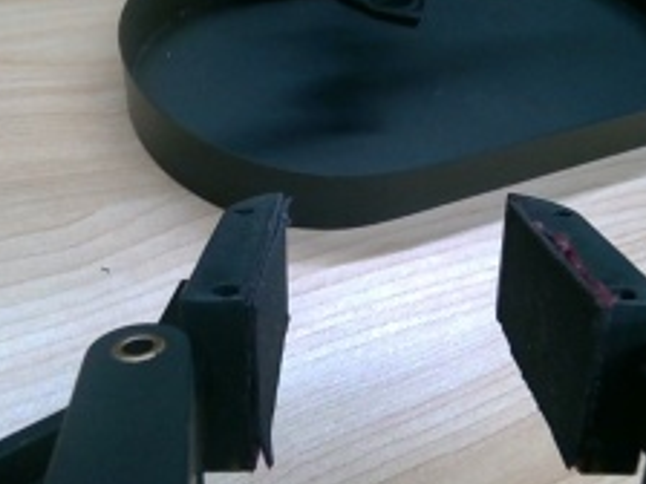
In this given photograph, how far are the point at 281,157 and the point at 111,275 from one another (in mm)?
79

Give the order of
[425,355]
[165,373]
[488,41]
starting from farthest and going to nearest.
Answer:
[488,41], [425,355], [165,373]

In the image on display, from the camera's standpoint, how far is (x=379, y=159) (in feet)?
0.823

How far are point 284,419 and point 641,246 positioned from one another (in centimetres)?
16.0

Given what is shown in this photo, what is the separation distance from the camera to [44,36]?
269mm

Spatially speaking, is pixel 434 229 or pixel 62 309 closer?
pixel 62 309

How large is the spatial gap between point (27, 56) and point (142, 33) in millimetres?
49

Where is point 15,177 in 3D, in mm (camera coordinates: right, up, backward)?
(-109, 23, -221)

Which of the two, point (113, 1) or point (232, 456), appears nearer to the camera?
point (232, 456)

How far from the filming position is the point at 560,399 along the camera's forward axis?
0.273 feet

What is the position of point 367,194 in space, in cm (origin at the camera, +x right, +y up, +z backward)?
(1.6, 1.7, -21.6)

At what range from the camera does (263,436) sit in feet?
0.274

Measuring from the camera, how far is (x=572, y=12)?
34.3cm

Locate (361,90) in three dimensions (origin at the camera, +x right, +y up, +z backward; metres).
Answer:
(0.017, 0.067, -0.274)

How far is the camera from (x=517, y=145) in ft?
0.750

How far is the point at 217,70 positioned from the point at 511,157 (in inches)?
5.09

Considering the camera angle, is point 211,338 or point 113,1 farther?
point 113,1

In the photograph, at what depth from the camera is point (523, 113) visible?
0.926 ft

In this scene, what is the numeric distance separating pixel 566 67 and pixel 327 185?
17.3 cm

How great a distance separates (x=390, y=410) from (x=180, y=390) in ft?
0.449

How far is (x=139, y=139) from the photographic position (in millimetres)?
241

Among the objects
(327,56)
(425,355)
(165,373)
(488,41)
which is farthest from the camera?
(488,41)

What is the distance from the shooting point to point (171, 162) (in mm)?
225
